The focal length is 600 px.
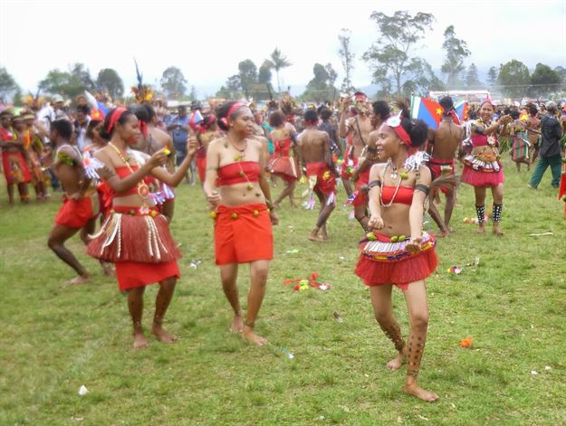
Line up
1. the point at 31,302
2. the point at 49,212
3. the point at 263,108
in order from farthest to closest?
the point at 263,108, the point at 49,212, the point at 31,302

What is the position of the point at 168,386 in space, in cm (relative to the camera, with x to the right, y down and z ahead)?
(-84, 128, 439)

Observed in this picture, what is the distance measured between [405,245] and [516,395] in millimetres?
1259

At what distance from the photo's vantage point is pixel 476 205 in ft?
29.2

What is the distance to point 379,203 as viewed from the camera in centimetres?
410

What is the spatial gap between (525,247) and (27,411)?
6.39 m

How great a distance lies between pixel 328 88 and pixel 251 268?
37691 millimetres

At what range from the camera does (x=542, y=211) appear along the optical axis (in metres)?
10.5

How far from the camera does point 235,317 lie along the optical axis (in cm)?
557

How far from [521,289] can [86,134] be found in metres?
5.00

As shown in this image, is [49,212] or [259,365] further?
[49,212]

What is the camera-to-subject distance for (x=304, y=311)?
19.5 ft

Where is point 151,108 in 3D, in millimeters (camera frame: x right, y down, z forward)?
(-1747, -1385, 7965)

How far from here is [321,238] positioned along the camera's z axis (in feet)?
30.1

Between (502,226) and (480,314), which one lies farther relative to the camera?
(502,226)

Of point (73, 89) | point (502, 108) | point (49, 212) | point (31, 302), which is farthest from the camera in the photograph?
point (73, 89)

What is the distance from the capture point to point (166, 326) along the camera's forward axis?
226 inches

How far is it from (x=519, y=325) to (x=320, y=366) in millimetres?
1936

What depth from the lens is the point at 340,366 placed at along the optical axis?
4625mm

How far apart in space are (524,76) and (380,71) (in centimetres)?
1436

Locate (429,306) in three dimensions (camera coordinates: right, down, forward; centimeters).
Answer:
(145, 92, 594)

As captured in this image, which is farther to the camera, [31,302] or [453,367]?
[31,302]

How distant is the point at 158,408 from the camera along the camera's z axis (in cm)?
409
